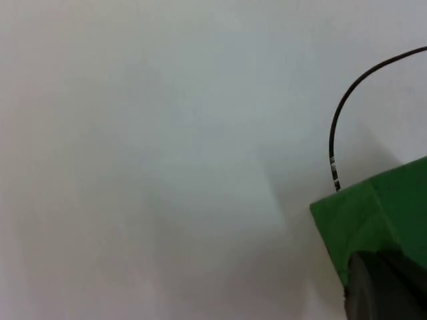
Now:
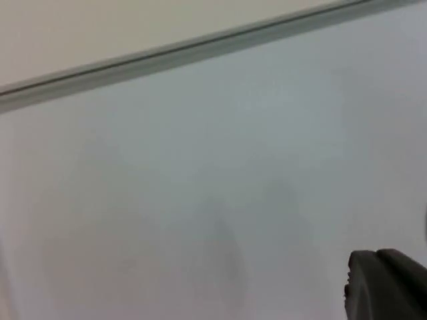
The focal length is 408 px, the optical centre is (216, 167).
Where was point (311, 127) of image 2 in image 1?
[197, 13]
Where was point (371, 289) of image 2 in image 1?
on the gripper
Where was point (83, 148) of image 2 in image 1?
out of view
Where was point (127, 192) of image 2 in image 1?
out of view
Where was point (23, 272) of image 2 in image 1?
out of view
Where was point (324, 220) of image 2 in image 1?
[205, 130]
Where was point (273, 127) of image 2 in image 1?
[147, 12]
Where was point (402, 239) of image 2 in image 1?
[301, 153]
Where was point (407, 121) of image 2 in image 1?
[319, 11]
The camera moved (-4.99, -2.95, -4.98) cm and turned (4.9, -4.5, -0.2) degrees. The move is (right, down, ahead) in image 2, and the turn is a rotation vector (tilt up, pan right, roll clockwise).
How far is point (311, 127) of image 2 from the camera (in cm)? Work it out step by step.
Match in image 1: (197, 13)
Lens distortion: small
Without the rotation = (197, 13) rotated by (-4.9, 4.5, 0.2) degrees = (230, 52)
Disparity in x = 230 - 311 = -81 px
Pixels from centre = 230 - 216 = 14 px
Depth = (focal length · move right - pixels from centre · move ahead) / disparity = (408 · (-4.99) - 14 · (-4.98)) / (-81) = (-2035.92 - (-69.72)) / (-81) = -1966.2 / (-81) = 24.3 cm
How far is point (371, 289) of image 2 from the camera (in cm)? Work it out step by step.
Match in image 1: it moves with the camera, so can't triangulate
Estimated depth ≈ 9.4 cm
